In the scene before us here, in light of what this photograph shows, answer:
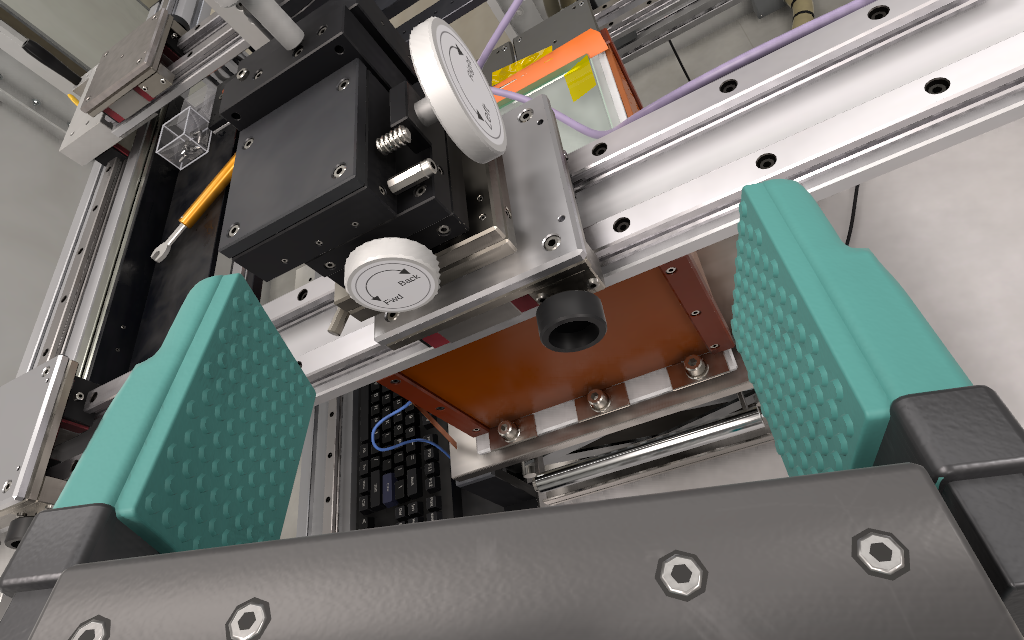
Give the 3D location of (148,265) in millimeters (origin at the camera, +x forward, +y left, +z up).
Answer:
(644, 369, 55)

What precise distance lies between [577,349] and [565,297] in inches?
1.04

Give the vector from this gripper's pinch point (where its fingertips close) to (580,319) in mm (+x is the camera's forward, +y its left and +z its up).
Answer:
(111, -29, -3)

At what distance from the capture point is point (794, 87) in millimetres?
266

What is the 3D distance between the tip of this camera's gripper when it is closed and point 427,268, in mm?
97

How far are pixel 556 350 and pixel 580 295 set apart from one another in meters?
0.027

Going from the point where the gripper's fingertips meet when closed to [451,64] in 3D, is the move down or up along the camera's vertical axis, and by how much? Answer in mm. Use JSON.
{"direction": "up", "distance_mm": 84}

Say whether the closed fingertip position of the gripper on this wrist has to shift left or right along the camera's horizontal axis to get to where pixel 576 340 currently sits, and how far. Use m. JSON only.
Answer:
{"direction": "right", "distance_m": 0.029}

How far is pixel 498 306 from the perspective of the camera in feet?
0.897

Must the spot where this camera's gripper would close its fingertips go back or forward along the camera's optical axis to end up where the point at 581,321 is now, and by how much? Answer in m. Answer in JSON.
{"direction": "forward", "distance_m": 0.126}

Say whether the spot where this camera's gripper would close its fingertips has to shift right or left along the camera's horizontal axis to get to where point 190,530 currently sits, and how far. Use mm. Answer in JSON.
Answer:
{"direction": "left", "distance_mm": 46}

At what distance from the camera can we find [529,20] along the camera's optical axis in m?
1.890

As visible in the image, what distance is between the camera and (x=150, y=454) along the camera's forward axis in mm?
93

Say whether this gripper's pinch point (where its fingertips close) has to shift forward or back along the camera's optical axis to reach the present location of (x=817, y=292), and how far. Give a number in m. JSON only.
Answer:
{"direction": "back", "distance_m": 0.040}

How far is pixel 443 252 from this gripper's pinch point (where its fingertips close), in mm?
119

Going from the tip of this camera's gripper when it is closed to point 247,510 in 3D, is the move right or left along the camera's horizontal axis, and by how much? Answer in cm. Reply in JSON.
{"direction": "left", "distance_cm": 4.5}

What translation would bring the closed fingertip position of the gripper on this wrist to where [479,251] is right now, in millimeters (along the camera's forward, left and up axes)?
(117, 10, 23)

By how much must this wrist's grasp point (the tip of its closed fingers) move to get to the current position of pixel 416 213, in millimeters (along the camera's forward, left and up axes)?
(98, 32, 35)

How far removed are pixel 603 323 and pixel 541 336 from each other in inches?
0.97

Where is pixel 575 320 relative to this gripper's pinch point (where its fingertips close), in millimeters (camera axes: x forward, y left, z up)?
(111, -27, -4)
